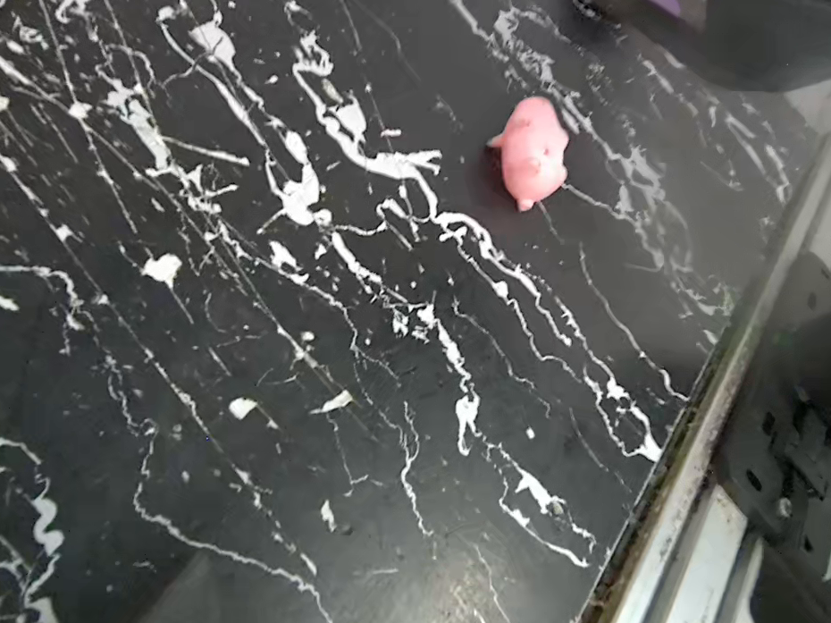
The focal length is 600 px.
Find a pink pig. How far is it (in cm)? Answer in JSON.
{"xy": [533, 138], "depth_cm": 28.5}
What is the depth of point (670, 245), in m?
0.351
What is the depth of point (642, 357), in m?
0.299
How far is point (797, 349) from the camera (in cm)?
33.0
